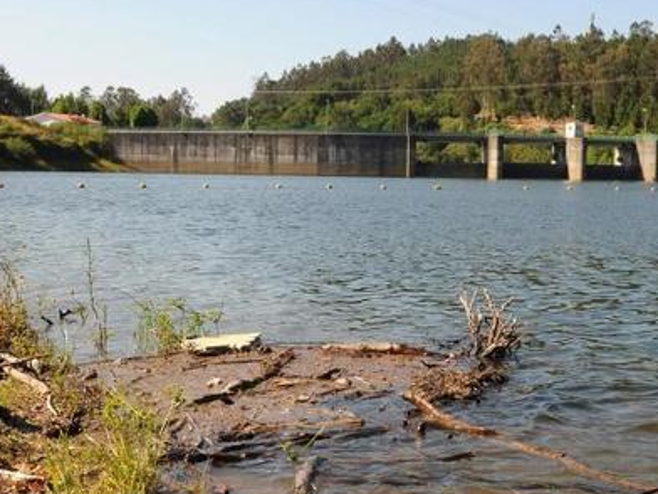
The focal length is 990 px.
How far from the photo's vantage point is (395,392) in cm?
1324

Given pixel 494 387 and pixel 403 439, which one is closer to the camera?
pixel 403 439

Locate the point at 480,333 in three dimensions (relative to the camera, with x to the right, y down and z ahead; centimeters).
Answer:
(250, 142, 1607)

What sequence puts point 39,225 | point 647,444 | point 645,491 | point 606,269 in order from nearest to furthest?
point 645,491 < point 647,444 < point 606,269 < point 39,225

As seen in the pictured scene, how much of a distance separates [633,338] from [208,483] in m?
11.1

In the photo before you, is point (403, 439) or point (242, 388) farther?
point (242, 388)

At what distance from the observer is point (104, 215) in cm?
5043

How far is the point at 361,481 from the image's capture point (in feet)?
31.8

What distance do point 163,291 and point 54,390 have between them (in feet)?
38.2

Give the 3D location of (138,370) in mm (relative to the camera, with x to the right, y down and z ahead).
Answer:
(-2689, 1768, 14306)

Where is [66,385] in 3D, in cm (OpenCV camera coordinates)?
(-309, 165, 1199)

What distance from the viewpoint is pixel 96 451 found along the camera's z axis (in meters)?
9.03

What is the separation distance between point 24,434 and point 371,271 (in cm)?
1937

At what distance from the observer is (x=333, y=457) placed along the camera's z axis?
10.4 meters

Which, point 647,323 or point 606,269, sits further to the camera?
point 606,269

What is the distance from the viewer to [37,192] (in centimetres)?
7470

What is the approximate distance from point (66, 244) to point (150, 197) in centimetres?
4089

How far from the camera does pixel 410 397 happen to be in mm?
12649

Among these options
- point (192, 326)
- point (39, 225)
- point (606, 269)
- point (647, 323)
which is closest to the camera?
point (192, 326)

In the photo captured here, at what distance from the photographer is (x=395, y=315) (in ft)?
67.1

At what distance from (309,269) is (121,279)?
580 centimetres

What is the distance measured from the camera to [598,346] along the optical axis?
56.7 ft

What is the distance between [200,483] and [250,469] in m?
0.75
